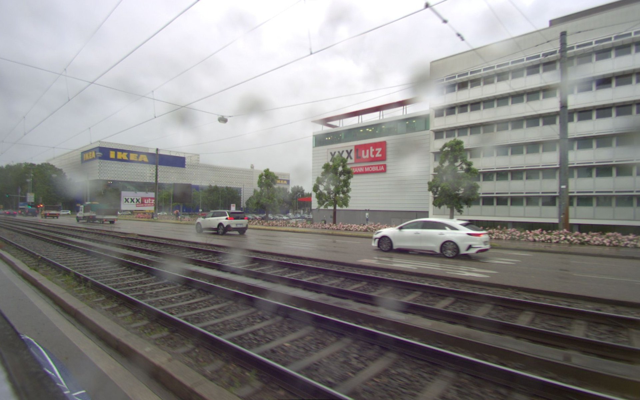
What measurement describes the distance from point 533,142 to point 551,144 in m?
2.01

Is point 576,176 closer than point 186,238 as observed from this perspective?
No

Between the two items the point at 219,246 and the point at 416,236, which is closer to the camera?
the point at 416,236

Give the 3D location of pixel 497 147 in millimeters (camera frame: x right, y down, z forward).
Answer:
(25635, -7043, 46855)

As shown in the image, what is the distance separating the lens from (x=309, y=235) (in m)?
23.4

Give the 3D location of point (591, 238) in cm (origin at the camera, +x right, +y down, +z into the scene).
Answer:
(1376, 192, 1654)

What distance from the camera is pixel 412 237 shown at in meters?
13.0

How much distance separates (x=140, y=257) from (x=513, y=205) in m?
47.4

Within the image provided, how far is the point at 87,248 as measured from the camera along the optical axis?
14437 millimetres

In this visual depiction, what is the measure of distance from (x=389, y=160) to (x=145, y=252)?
70083mm

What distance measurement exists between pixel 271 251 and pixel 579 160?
43.9m

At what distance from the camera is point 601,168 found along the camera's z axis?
3924cm

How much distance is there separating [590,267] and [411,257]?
541 cm

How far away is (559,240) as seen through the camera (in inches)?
690

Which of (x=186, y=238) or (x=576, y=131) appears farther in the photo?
(x=576, y=131)

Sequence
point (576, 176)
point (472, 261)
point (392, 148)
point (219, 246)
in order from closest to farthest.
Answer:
point (472, 261), point (219, 246), point (576, 176), point (392, 148)

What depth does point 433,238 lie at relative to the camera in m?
12.4

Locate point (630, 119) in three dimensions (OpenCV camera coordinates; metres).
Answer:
(35.66, -8.71, 37.59)

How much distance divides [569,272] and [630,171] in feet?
132

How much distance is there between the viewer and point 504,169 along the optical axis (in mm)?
44917

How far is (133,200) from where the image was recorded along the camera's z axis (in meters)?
78.8

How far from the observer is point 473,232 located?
1164cm

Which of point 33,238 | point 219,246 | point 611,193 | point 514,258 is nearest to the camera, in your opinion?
point 514,258
